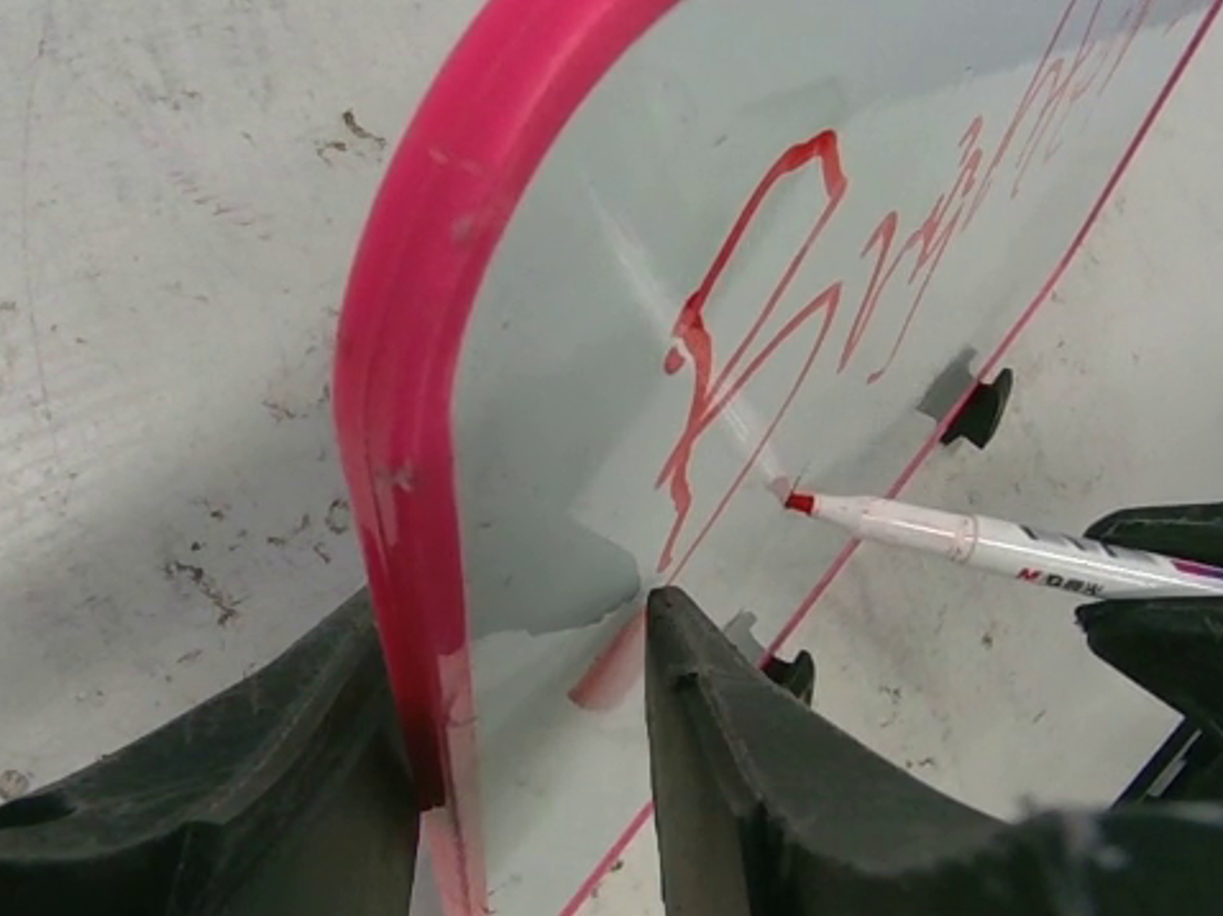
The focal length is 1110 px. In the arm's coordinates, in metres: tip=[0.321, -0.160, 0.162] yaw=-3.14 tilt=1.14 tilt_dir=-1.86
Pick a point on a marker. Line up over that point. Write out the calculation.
Marker: at (1075, 566)
Where the gripper would land: (531, 605)
Offset right in the image ≈ 0.105 m
Offset up in the image ≈ 0.010 m
Image right, in the arm's axes = (cos(yaw), sin(yaw)) = (cos(-3.14), sin(-3.14)) = (-1.000, -0.002)
Image up, in the arm's axes = (-sin(yaw), cos(yaw)) = (0.002, -1.000)
Move = offset right × image right + offset up × image up = 0.105 × (-1.000, -0.002) + 0.010 × (0.002, -1.000) = (-0.105, -0.010) m
Goal = tip + move = (0.321, -0.160) + (-0.105, -0.010) = (0.216, -0.170) m
Distance to move = √((-0.105)² + (-0.010)²) = 0.105 m
Lined up before moving (within 0.02 m)? 0.105 ≥ 0.02, so no
